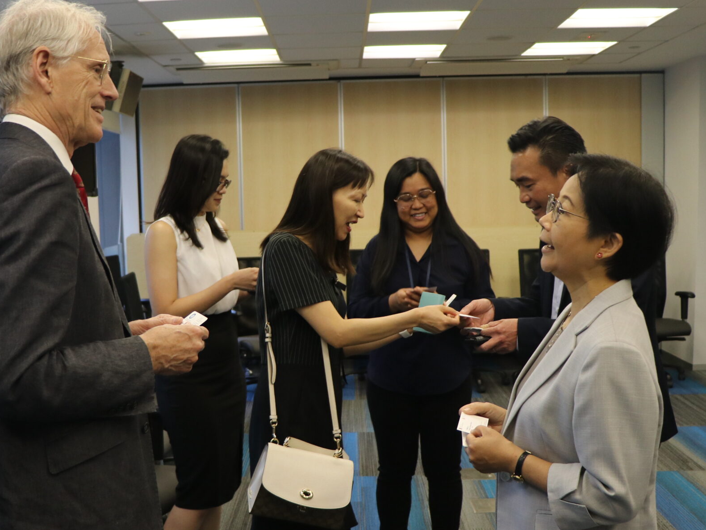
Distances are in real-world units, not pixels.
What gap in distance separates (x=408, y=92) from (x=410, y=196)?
5304 millimetres

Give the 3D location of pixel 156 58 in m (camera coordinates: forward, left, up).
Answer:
(6.30, 1.57, 1.65)

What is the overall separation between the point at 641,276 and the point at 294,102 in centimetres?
655

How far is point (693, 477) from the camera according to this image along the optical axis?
14.4 ft

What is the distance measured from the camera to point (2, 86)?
1.26 metres

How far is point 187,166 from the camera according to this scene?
2.60 meters

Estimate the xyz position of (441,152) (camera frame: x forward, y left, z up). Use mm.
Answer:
(7945, -856, 1099)

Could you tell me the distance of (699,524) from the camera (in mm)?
3745

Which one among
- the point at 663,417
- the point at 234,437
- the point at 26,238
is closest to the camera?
the point at 26,238

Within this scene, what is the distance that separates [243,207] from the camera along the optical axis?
7.96 meters

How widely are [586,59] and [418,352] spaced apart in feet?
16.7

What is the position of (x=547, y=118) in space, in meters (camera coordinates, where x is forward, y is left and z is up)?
(2.34, -0.55, 0.42)

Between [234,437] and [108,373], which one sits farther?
[234,437]

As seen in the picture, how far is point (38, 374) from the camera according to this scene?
42.4 inches

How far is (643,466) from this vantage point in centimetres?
132

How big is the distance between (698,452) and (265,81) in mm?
5052

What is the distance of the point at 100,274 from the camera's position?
4.05 feet

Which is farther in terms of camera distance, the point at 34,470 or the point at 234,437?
the point at 234,437

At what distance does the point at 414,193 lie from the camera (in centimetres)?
283

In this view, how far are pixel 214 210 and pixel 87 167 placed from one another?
409 cm

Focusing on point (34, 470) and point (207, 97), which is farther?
point (207, 97)

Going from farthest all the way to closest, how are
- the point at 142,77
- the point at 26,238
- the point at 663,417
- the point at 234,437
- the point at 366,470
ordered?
the point at 142,77 → the point at 366,470 → the point at 234,437 → the point at 663,417 → the point at 26,238

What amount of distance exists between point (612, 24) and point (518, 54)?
1.16 m
